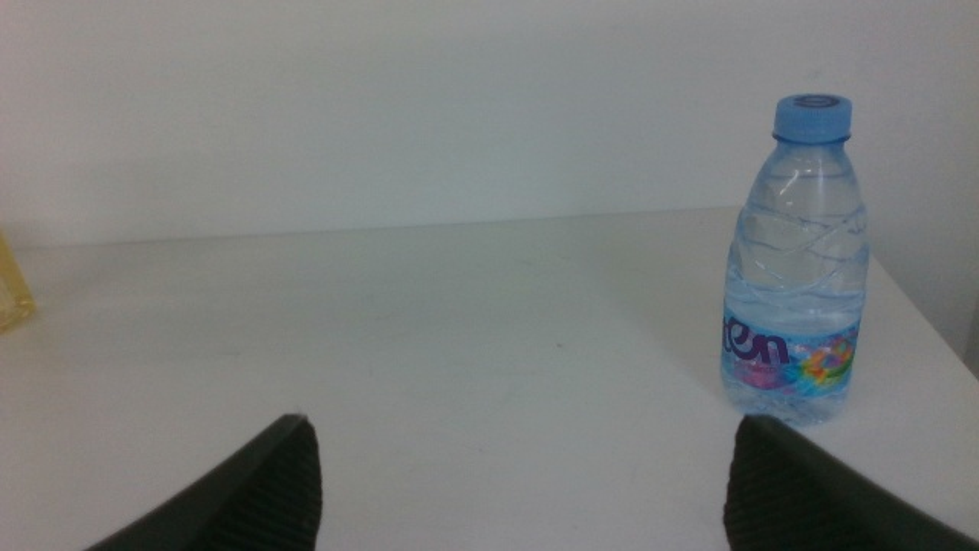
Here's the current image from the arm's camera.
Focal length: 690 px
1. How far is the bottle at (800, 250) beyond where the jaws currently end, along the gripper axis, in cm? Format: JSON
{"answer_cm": 20.2}
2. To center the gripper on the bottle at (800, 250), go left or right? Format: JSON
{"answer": "right"}
